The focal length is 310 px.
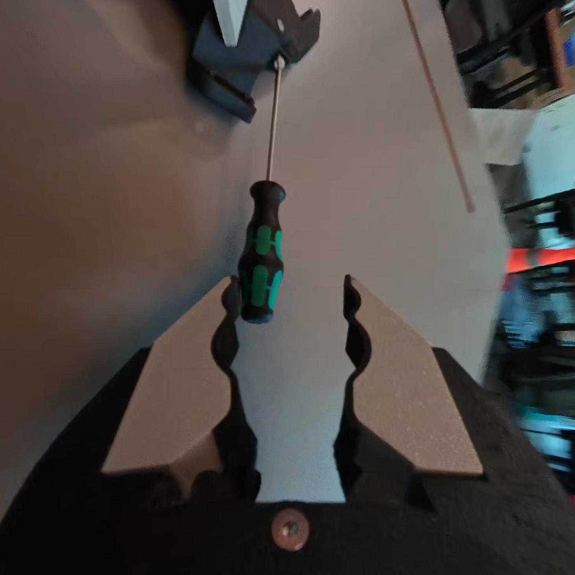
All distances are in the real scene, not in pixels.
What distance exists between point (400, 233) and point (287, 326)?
179mm

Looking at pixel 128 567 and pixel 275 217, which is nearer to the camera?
pixel 128 567

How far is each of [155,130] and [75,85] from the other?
31 millimetres

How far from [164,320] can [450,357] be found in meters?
0.112

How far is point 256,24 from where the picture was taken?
0.166 m

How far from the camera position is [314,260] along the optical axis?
212 mm

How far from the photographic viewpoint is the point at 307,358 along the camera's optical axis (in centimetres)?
19.1

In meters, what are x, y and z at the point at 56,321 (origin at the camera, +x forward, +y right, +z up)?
(0.112, -0.081, -0.012)

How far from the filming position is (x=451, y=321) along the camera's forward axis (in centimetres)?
35.9

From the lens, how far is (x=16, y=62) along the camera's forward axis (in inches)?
4.71

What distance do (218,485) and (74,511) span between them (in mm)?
25

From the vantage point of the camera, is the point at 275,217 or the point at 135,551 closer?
the point at 135,551

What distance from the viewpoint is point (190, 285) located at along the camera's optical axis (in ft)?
0.486

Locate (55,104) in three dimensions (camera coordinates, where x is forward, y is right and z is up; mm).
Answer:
(125, -86, 67)

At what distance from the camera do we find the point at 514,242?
403.3 cm

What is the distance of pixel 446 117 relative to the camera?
18.21 inches

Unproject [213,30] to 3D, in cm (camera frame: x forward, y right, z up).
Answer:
(15.9, -3.4, 11.9)

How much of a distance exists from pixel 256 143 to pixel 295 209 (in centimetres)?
4.4

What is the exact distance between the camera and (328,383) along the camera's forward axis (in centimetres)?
19.9

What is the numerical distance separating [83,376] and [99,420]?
0.173 ft
